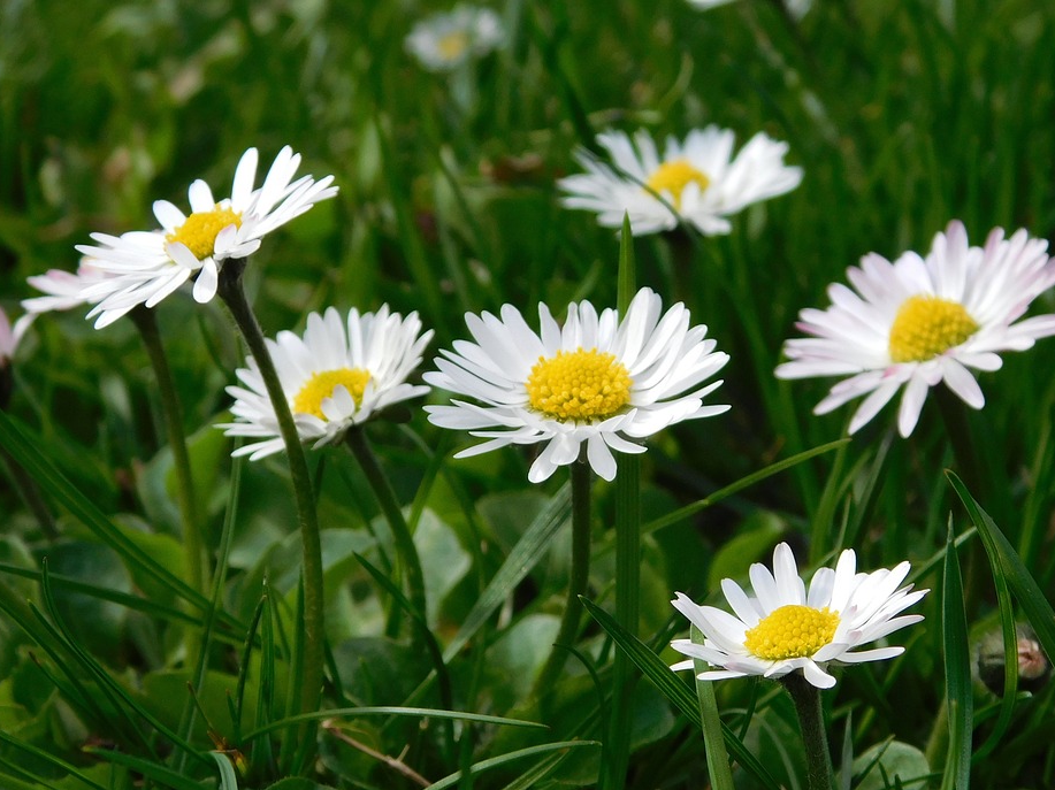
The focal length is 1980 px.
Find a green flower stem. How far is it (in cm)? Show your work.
Pixel: (305, 512)
Edge pixels: (244, 260), (310, 754)
Size in the image = sqrt((310 - 244)^2 + (754 - 260)^2) = 498 px
Physical size ≈ 3.9 cm
Distance = focal length * physical size / size in the image = 1980 * 3.9 / 498 = 15.5 cm
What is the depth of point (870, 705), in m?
0.17
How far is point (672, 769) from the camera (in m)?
0.16
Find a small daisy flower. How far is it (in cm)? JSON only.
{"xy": [926, 321], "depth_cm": 16.4}
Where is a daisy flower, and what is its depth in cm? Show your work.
Pixel: (578, 381)
Edge pixels: (428, 407), (725, 362)
Size in the image = sqrt((725 - 428)^2 + (407 - 362)^2) = 300 px
Physical size ≈ 2.3 cm
Distance = focal length * physical size / size in the image = 1980 * 2.3 / 300 = 15.2 cm
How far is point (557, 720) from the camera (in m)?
0.16
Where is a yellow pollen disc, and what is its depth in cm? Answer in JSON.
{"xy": [579, 386], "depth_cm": 14.8}
